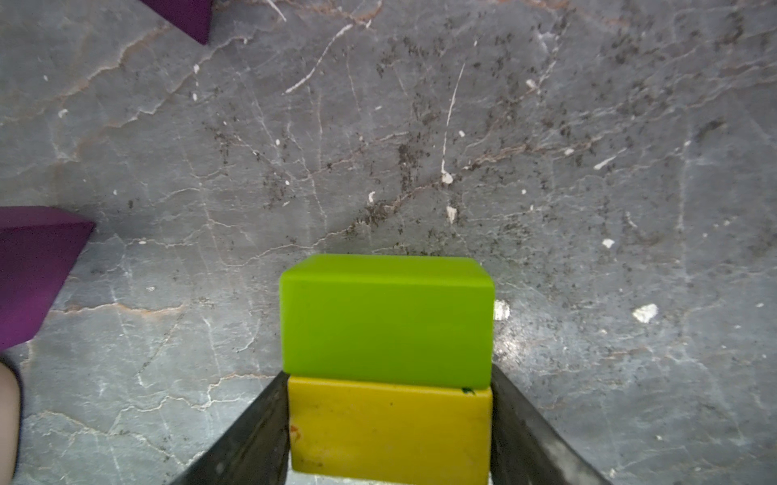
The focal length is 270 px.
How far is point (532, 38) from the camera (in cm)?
9.1
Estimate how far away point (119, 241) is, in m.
0.113
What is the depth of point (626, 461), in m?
0.102
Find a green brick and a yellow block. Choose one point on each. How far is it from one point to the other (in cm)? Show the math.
Green brick: pixel (384, 319), depth ≈ 7.3 cm
Yellow block: pixel (368, 430), depth ≈ 7.5 cm
Difference in the image plane ≈ 3.0 cm
Depth difference = 7.5 - 7.3 = 0.2 cm
Straight-line distance = sqrt(difference in the image plane^2 + depth difference^2) = sqrt(3.0^2 + 0.2^2) = 3.0 cm
